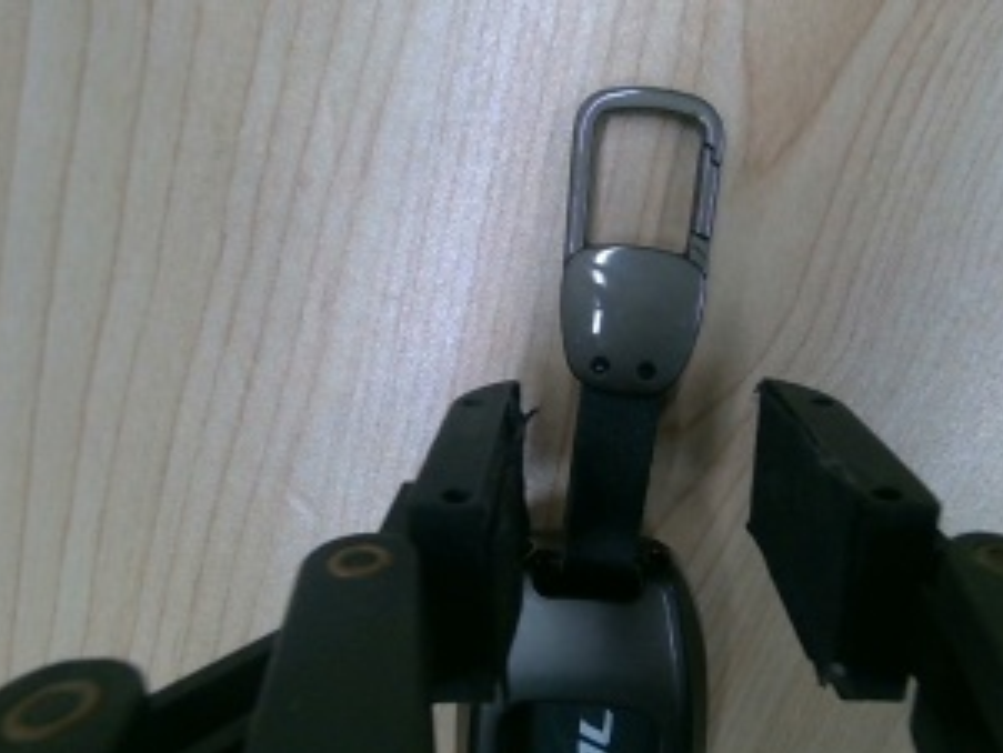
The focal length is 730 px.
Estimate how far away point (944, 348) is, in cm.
11.1
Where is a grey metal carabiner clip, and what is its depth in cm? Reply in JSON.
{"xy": [631, 288], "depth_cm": 10.2}
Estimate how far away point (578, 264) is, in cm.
10.2
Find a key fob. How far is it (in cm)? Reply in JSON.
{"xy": [588, 731], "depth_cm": 11.7}
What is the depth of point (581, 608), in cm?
10.2
